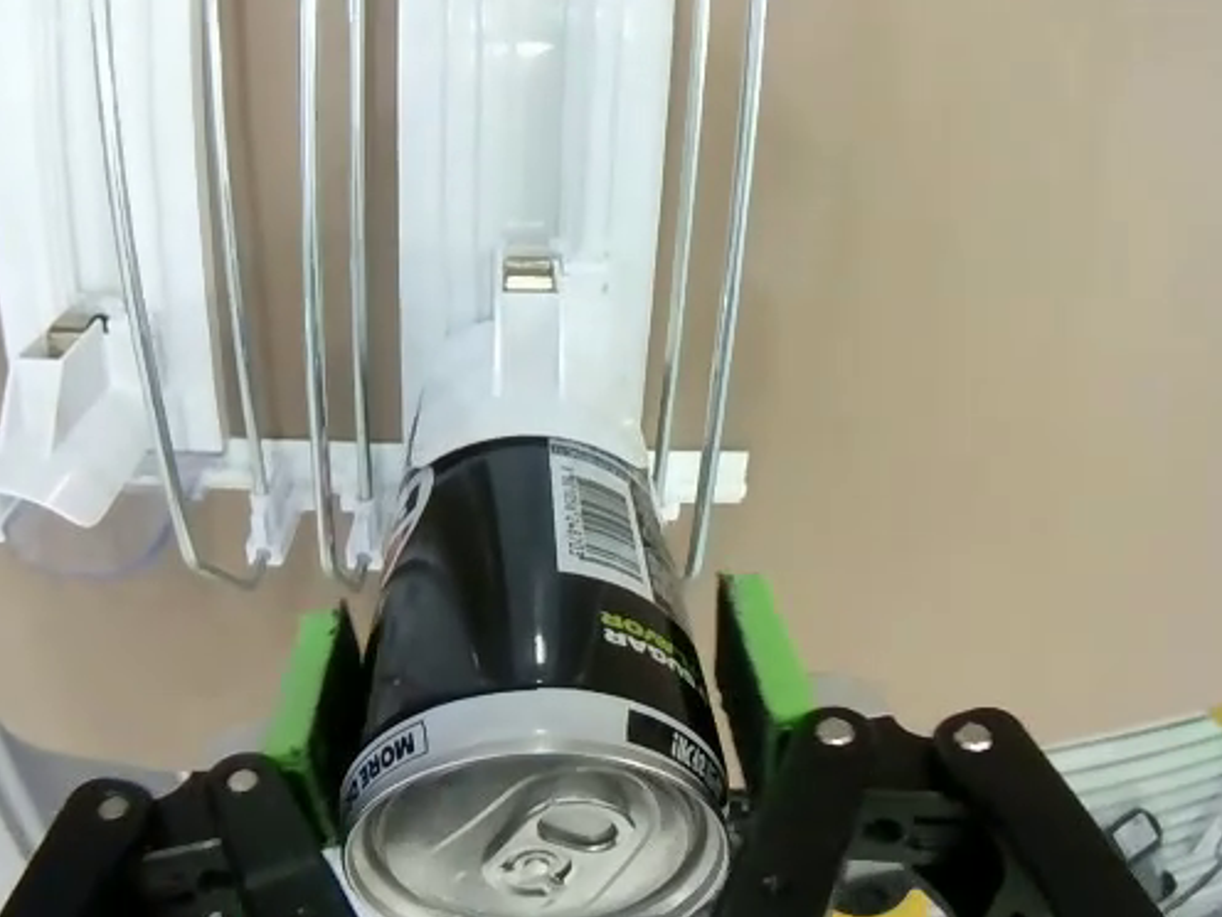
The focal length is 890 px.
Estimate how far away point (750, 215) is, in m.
0.224
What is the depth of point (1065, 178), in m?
0.217
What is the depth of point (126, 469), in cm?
20.3
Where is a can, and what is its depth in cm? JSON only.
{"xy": [538, 780], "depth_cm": 10.1}
